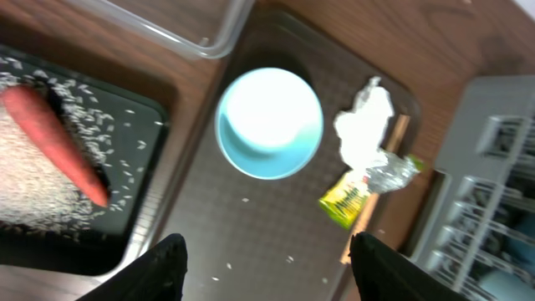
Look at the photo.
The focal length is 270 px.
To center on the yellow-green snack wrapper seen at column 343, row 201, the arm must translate right.
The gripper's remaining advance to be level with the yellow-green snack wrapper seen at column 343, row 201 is 24.5cm.
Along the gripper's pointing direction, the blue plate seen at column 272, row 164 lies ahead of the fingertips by 21.7cm.
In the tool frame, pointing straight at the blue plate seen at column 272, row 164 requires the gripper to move down.
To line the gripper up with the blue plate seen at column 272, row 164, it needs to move 0.3cm to the right.
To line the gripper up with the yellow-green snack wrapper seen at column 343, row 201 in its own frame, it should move 10.5cm to the right and 16.3cm down.
